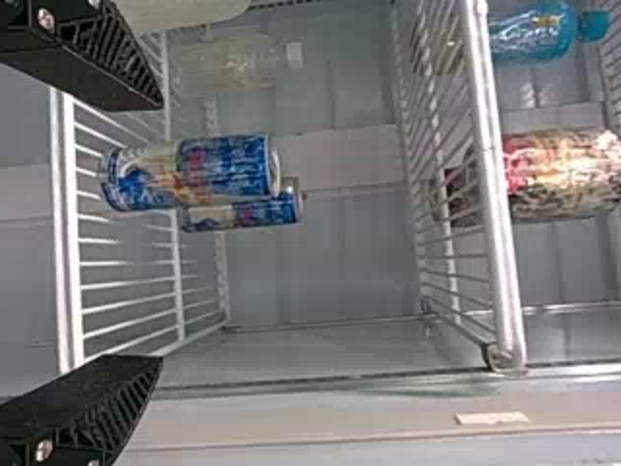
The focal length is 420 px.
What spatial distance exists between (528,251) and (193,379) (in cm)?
48.9

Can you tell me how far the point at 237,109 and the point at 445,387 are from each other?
51.6cm

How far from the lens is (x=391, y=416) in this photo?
0.760 ft

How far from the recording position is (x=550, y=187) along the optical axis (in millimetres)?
277

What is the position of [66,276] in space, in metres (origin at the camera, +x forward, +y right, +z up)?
(0.282, -0.162, -0.029)

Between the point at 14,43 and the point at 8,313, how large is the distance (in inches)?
27.01

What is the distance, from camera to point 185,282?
60.4 centimetres

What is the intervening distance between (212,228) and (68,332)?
0.210 metres

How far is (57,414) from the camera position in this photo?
119 mm

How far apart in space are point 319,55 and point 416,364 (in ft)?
1.610

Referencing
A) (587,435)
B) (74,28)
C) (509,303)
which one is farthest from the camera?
(509,303)

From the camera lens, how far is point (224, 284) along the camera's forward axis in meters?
0.613

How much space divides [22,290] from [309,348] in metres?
0.503

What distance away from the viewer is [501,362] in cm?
25.5

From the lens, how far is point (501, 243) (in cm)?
24.7

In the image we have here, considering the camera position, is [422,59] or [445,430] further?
[422,59]

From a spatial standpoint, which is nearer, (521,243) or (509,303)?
(509,303)

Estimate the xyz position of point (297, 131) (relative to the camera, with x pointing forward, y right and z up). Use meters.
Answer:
(0.638, -0.019, 0.154)

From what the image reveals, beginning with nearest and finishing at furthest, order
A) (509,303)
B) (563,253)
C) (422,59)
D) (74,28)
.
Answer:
(74,28)
(509,303)
(422,59)
(563,253)

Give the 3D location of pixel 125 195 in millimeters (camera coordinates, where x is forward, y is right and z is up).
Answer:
(325, -142, 29)

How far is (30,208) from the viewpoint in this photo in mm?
650

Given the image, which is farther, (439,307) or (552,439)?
(439,307)

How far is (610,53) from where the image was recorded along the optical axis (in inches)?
22.25
